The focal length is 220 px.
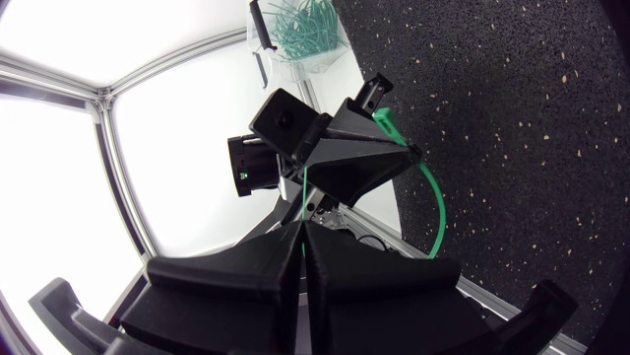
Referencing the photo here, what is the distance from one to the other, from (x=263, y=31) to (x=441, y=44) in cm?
27.3

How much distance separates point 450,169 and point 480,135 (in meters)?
0.08

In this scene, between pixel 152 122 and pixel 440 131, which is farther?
pixel 152 122

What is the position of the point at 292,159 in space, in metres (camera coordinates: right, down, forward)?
(-0.011, -0.006, 0.191)

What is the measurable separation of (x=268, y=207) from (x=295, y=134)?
2.064 ft

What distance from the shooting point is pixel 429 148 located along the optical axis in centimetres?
29.1

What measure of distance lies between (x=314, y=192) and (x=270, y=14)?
0.39 m

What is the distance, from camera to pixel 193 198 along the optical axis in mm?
715

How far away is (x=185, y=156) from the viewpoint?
694 mm

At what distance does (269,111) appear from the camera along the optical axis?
0.596ft

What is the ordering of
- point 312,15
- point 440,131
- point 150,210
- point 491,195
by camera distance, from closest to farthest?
point 491,195 → point 440,131 → point 312,15 → point 150,210

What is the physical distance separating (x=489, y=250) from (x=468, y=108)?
19.2 centimetres

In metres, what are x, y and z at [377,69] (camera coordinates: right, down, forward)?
(0.122, -0.164, 0.341)

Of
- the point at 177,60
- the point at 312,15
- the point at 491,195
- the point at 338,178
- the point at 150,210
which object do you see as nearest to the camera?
the point at 338,178

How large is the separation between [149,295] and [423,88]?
0.32 meters

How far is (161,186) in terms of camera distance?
0.68m

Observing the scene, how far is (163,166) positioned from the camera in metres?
0.68

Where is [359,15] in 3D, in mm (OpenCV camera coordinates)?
(92, -258, 311)

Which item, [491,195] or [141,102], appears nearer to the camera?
[491,195]

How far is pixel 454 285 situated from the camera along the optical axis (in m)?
0.04

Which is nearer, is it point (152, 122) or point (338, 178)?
point (338, 178)

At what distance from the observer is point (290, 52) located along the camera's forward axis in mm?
373

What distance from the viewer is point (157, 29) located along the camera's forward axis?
449 mm
